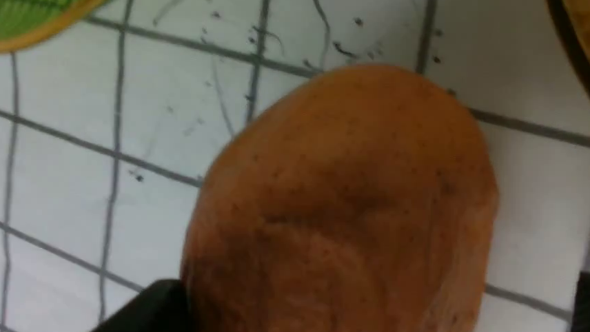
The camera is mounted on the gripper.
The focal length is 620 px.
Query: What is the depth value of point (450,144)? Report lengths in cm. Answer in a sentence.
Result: Point (450,144) appears at a camera distance of 11.1 cm.
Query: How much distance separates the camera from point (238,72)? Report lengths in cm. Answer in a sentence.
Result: Seen from the camera, point (238,72) lies at a depth of 17.7 cm.
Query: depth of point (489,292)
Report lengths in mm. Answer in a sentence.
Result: The z-distance from the camera to point (489,292) is 149 mm.
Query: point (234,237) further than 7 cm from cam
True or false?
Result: true
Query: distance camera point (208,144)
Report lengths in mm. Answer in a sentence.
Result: In this image, the depth of point (208,144) is roughly 186 mm.
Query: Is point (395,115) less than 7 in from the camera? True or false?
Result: true
